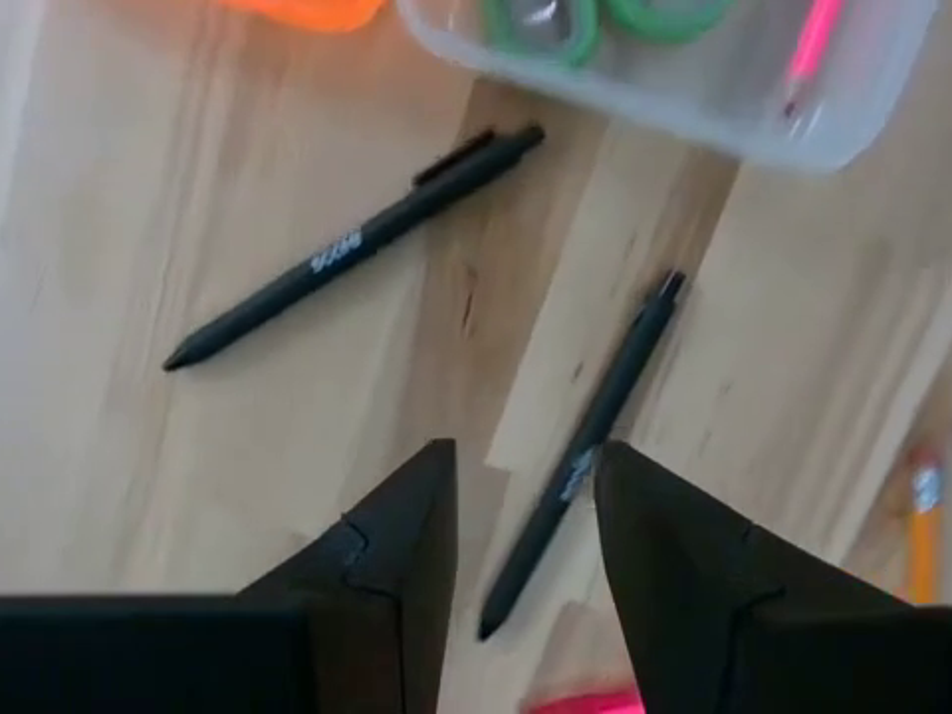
Before approaching the pink pen at pixel (x=810, y=58), how far must I move horizontally and vertically to be lined up?
=> right: 3.5 in / up: 3.0 in
left or right of the gripper, the orange pencil at pixel (x=929, y=467)?
=> right
I need the distance between the fingertips and the black pen at pixel (x=478, y=161).
=> 4.8 in
How much approach distance remains between the fingertips and the pink pen at pixel (x=810, y=58)?
=> 4.4 in
